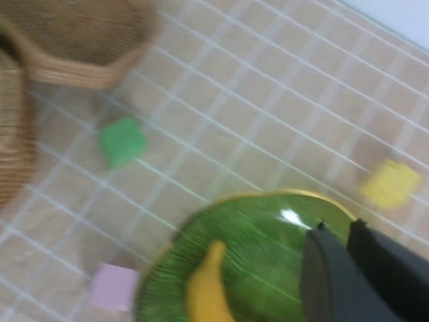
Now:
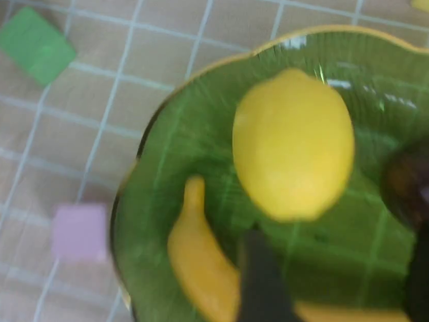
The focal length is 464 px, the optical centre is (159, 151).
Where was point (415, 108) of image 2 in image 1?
hidden
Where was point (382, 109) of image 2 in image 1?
hidden
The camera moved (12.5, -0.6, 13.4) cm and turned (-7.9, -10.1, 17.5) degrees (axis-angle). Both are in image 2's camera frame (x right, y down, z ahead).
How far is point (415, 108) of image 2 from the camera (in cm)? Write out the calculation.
In image 1: hidden, so can't triangulate
Depth by eye ≈ 25.7 cm
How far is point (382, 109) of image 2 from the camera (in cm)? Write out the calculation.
In image 1: hidden, so can't triangulate
Depth by eye ≈ 26.6 cm
